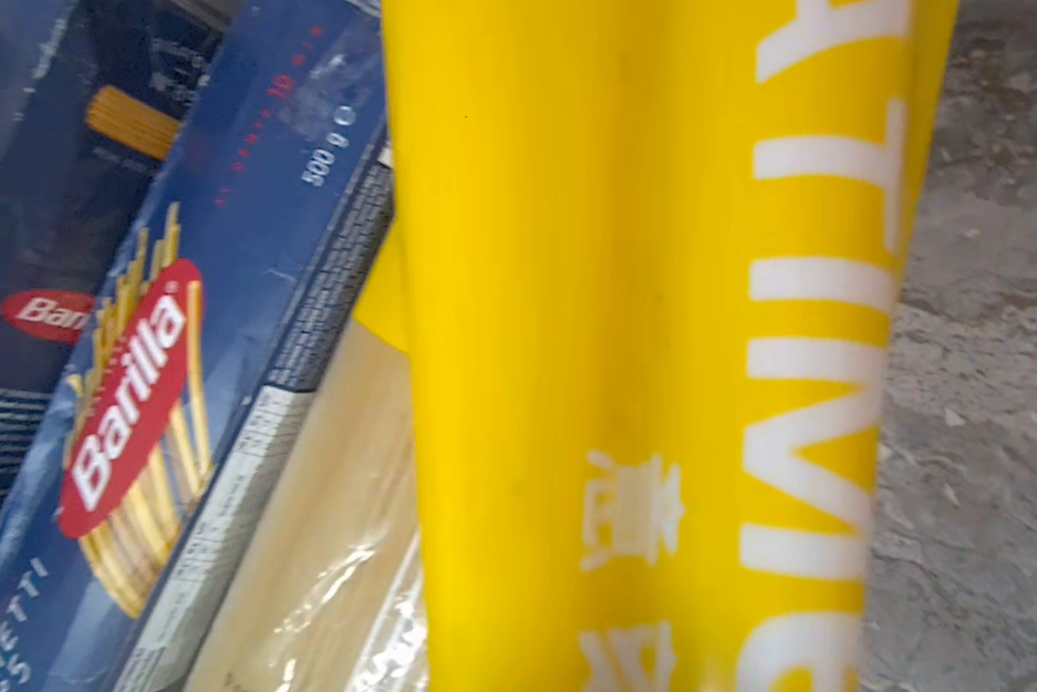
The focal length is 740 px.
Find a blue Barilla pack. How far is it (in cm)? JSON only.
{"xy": [180, 403], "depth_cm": 21.4}
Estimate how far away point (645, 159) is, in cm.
6.5
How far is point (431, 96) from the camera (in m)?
0.064
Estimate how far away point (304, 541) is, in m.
0.209
